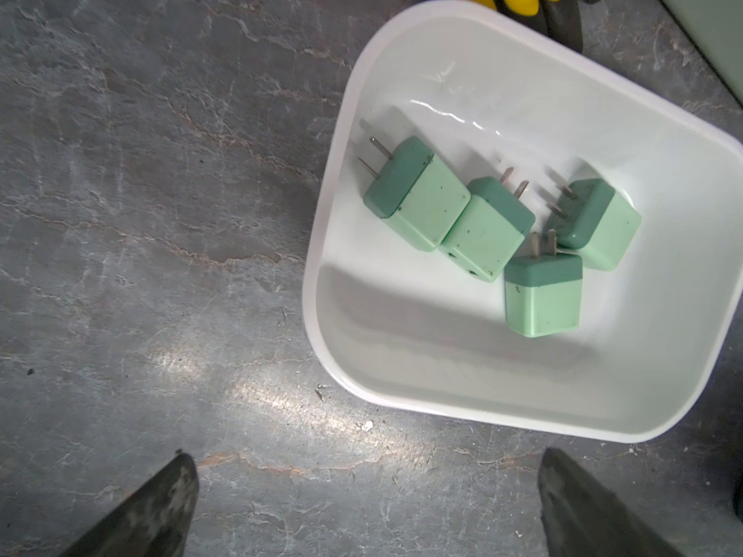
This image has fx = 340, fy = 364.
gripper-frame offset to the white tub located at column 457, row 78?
5.0 centimetres to the right, 10.3 centimetres up and 14.1 centimetres forward

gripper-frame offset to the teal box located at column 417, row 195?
3.0 centimetres to the right, 5.1 centimetres up and 12.1 centimetres forward

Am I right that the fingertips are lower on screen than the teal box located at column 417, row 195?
yes

